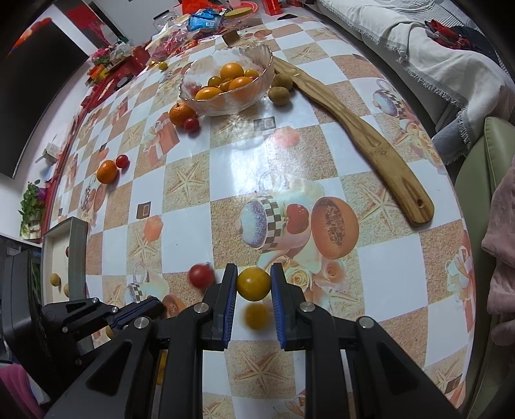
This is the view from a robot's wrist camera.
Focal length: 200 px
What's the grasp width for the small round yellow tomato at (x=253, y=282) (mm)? 20 mm
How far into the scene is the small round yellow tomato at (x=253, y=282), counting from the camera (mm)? 104 mm
